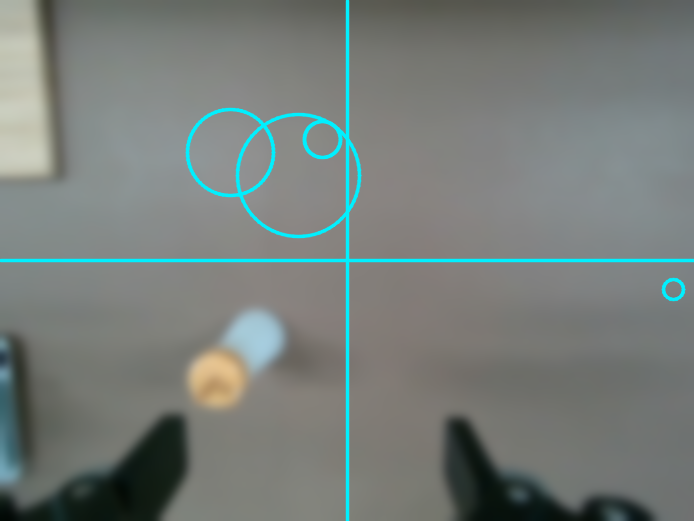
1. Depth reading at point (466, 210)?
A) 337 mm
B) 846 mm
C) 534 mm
C
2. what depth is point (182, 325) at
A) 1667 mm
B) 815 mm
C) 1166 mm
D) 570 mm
D
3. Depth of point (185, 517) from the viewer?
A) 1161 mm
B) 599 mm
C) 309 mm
B
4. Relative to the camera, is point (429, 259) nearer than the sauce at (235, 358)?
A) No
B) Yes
A
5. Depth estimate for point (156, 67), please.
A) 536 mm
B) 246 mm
A
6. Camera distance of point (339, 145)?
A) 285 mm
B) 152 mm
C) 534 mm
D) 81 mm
C
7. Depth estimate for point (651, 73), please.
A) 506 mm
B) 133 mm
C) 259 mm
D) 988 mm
A
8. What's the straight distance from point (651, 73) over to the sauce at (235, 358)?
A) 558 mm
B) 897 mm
A
